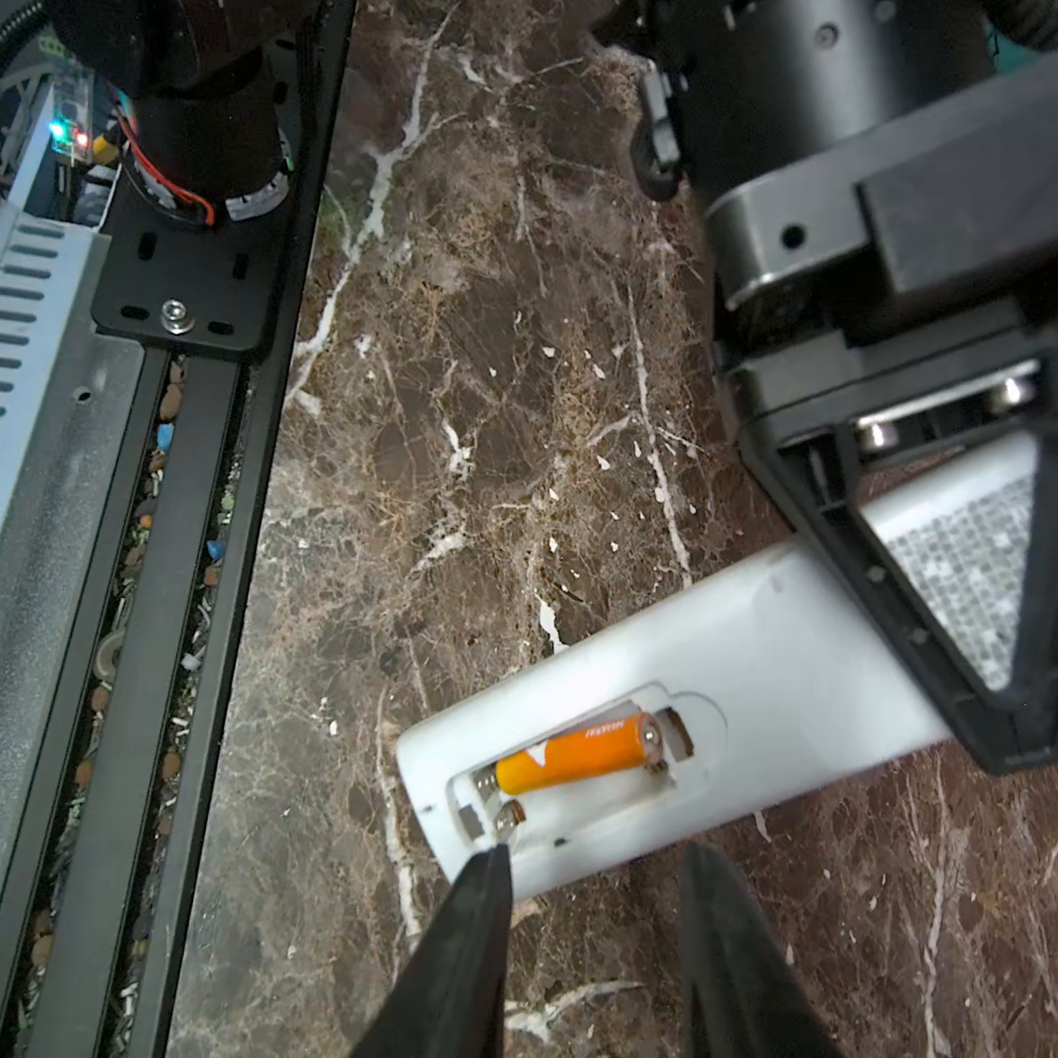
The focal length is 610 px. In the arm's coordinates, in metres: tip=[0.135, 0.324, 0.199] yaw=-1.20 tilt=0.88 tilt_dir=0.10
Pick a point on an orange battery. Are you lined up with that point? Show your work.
Orange battery: at (619, 745)
Spot straight below the gripper: (452, 824)
Gap right in the image ≈ 0.018 m
Gap up in the image ≈ 0.021 m
Image right, in the arm's axes = (cos(yaw), sin(yaw)) = (cos(-1.20), sin(-1.20)) = (0.362, -0.932)
Image up, in the arm's axes = (-sin(yaw), cos(yaw)) = (0.932, 0.362)
Move = gap right × image right + gap up × image up = 0.018 × (0.362, -0.932) + 0.021 × (0.932, 0.362) = (0.026, -0.009) m
New position = tip + move = (0.135, 0.324) + (0.026, -0.009) = (0.161, 0.315) m
Distance to move = √(0.026² + (-0.009)²) = 0.028 m
Lined up (within 0.02 m)? 0.028 ≥ 0.02, so no
